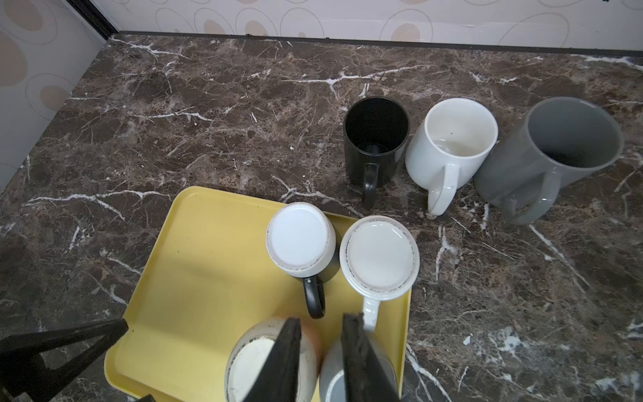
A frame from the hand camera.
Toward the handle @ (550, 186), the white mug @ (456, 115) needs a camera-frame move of 1.7 in to the right, 3.6 in down and 3.2 in back.
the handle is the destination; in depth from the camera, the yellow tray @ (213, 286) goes closer
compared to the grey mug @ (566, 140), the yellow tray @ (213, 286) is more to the left in this shot.
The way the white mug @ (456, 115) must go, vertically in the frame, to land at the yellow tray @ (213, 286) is down.
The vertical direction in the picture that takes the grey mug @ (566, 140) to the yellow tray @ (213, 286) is down.
